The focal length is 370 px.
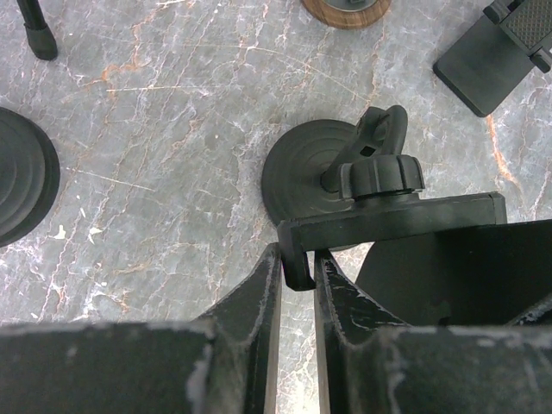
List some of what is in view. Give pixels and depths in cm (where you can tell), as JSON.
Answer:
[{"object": "knob", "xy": [384, 175], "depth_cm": 11.9}, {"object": "clamp bar", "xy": [401, 222], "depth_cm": 11.7}, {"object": "wooden disc", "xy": [346, 9]}]

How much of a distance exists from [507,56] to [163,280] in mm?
371

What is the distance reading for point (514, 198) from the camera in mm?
327

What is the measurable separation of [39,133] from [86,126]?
0.110ft

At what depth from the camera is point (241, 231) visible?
312 mm

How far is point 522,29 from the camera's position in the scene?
0.914ft

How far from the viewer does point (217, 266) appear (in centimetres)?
30.7

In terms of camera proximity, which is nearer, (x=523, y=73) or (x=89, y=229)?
(x=89, y=229)

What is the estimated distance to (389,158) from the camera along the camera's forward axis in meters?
0.120

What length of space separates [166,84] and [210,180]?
9.1 centimetres

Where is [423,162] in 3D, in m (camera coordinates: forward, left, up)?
(0.327, -0.133, 0.040)

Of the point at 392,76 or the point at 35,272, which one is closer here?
the point at 35,272

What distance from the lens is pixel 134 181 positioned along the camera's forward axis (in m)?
0.313

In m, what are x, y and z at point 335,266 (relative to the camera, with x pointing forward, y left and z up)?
(0.117, -0.019, -0.019)

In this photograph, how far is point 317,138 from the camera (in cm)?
31.6

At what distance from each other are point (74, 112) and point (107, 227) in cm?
9.9

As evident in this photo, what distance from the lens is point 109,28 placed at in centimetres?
32.9
